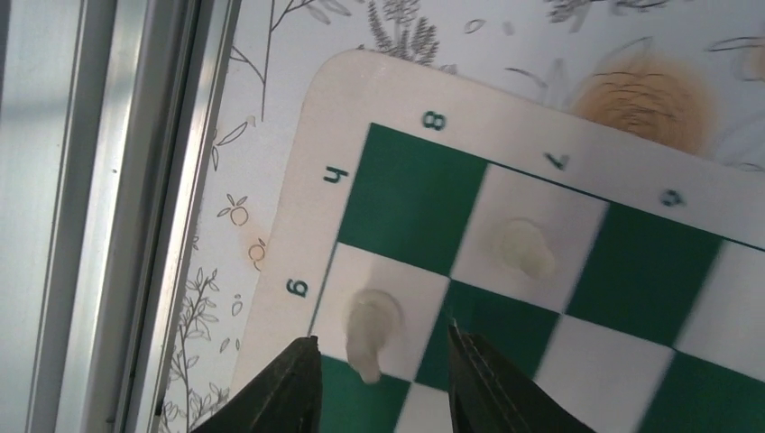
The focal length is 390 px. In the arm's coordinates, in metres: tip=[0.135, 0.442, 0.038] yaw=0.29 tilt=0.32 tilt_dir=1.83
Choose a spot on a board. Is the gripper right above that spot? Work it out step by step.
Board: pixel (431, 158)
Where the gripper would land: (392, 317)
Error right in the picture ≈ 0.012 m
Error up in the picture ≈ 0.048 m
Picture right, in the arm's axes = (cos(yaw), sin(yaw)) = (cos(0.29), sin(0.29)) = (0.958, 0.286)
Picture up, in the arm's axes = (-sin(yaw), cos(yaw)) = (-0.286, 0.958)
Move = error right × picture right + error up × picture up = 0.012 × (0.958, 0.286) + 0.048 × (-0.286, 0.958) = (-0.002, 0.049) m
Target = tip + move = (0.135, 0.442) + (-0.002, 0.049) = (0.133, 0.491) m
Distance to move = √((-0.002)² + 0.049²) = 0.049 m
Lined up (within 0.02 m)? 0.049 ≥ 0.02, so no
